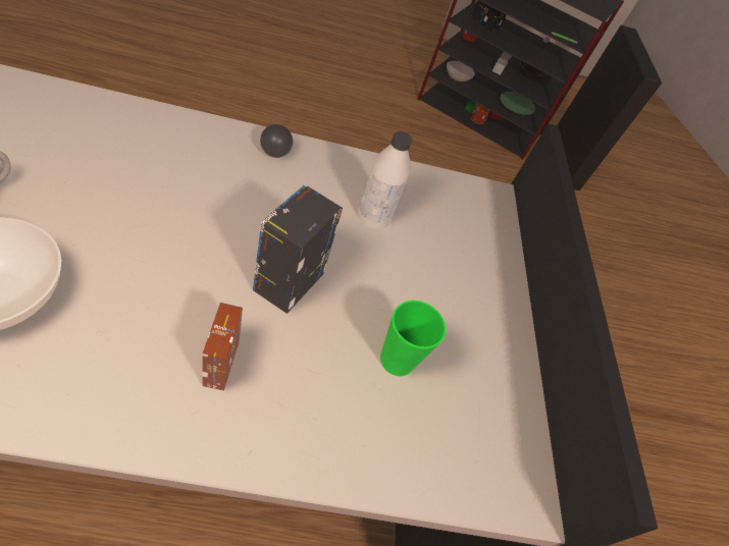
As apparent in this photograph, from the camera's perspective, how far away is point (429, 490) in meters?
0.67

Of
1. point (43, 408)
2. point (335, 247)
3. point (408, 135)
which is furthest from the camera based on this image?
point (335, 247)

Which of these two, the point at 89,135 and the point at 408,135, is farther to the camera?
the point at 89,135

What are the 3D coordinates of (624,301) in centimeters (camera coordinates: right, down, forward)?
(99.4, 10.7, 208.0)

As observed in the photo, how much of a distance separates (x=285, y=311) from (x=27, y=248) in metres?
0.36

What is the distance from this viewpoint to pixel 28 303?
68.3 cm

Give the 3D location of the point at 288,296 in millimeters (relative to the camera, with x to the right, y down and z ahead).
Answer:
(-106, 33, 742)

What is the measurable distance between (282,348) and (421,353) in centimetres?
19.2

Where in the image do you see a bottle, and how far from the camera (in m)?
[385, 182], 0.835 m

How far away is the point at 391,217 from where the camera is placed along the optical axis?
912mm

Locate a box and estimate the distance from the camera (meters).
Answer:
[295,247], 0.661 meters

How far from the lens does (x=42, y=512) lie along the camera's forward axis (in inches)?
47.67

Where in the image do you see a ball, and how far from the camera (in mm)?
[276,141], 921 mm

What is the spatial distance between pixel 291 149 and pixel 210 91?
1.51 meters

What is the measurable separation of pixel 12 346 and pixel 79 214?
0.23 m

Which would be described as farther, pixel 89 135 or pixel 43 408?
pixel 89 135

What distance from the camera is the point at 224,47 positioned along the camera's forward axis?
8.122 ft

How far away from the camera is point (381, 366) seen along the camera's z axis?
75.9 centimetres

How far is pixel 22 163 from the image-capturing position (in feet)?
2.70

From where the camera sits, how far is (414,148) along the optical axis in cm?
234.9
